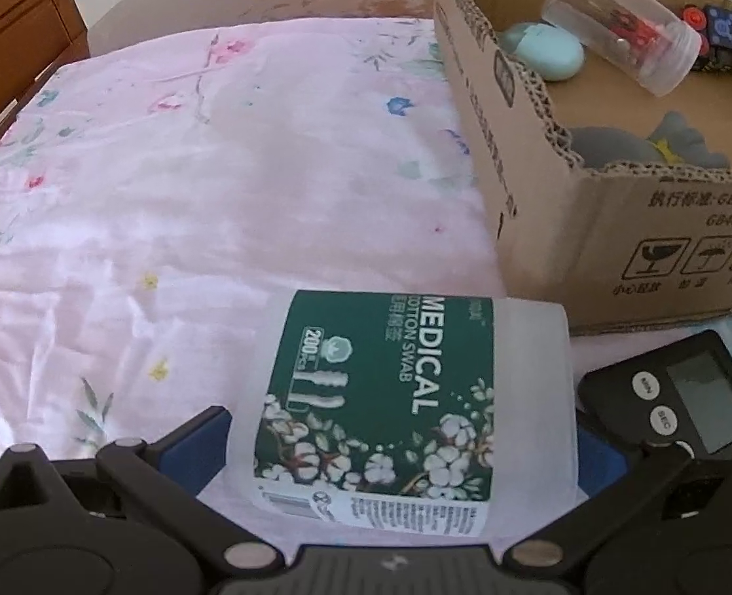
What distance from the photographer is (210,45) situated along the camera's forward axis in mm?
317

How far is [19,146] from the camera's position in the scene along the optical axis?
0.865ft

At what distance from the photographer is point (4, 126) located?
290 mm

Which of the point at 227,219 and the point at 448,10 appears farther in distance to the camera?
the point at 448,10

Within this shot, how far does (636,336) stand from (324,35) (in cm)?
28.4

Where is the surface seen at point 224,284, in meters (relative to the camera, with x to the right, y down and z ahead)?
(-0.055, -0.005, 0.182)

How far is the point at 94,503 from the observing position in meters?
0.08

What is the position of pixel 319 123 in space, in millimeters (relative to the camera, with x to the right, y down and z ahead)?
(-25, -91, 245)

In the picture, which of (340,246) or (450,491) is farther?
(340,246)

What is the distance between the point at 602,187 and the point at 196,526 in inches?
4.39

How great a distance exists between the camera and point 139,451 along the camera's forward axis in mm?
94

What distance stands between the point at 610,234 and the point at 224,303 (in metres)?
0.13

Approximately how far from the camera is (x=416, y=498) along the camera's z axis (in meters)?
0.11

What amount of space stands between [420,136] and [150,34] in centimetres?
30.4

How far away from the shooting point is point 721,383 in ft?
0.47

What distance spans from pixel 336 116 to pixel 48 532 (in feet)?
0.78

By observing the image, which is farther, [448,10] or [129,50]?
[129,50]

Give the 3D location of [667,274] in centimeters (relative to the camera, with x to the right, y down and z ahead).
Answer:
(9.8, -0.8, 13.7)

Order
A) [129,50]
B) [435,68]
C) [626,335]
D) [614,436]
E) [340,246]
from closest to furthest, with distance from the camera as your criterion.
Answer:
1. [614,436]
2. [626,335]
3. [340,246]
4. [435,68]
5. [129,50]

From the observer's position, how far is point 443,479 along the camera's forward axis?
10.8 centimetres

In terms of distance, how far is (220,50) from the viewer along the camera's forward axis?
1.015ft

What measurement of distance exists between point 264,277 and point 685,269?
0.15m

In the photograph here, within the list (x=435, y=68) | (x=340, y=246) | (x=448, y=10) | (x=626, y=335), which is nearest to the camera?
(x=626, y=335)
